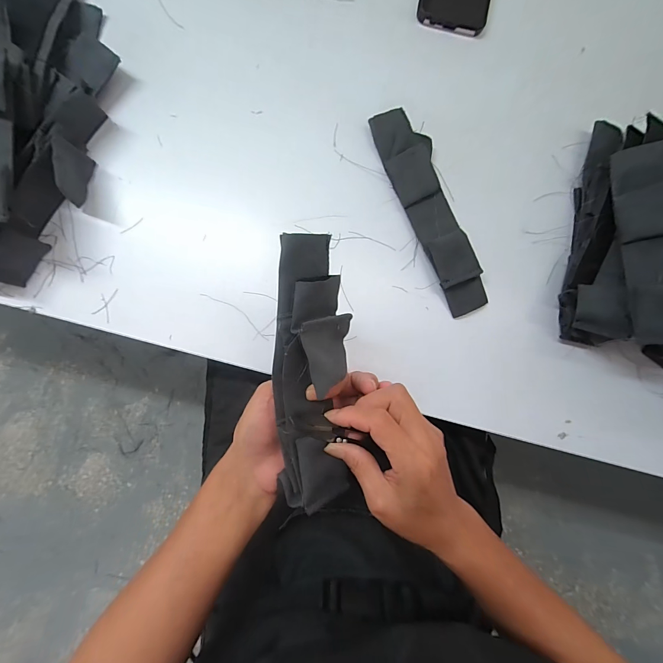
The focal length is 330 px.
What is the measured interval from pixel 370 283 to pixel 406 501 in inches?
8.57

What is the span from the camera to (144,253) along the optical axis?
0.351 meters

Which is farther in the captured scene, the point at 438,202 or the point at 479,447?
the point at 479,447

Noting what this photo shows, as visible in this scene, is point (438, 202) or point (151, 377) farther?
point (151, 377)

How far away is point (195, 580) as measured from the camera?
23.3cm

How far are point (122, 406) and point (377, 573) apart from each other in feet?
3.628

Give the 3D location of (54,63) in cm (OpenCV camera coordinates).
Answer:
(-26.9, -26.1, 32.4)

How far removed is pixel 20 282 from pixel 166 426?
88.2cm

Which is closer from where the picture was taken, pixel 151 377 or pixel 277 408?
pixel 277 408

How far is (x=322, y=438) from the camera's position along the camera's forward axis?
9.72 inches

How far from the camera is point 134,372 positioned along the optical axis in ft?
3.611

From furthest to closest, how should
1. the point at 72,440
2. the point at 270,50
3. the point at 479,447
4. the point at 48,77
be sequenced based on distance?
the point at 72,440
the point at 479,447
the point at 270,50
the point at 48,77

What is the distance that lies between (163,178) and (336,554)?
1.341 feet

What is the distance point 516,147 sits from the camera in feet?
1.273

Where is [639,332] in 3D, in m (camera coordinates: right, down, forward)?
(0.274, 0.001, 0.298)

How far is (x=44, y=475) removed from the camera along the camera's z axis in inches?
43.60

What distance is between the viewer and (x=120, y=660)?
221 millimetres

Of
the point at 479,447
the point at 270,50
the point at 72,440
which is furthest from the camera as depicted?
the point at 72,440

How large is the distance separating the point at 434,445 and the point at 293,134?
346 mm

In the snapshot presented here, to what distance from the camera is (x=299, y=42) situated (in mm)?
373

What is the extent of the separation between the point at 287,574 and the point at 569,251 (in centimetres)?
43.0

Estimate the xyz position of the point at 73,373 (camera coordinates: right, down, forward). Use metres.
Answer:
(-0.853, 0.140, 1.101)

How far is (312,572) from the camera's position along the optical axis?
28.2cm
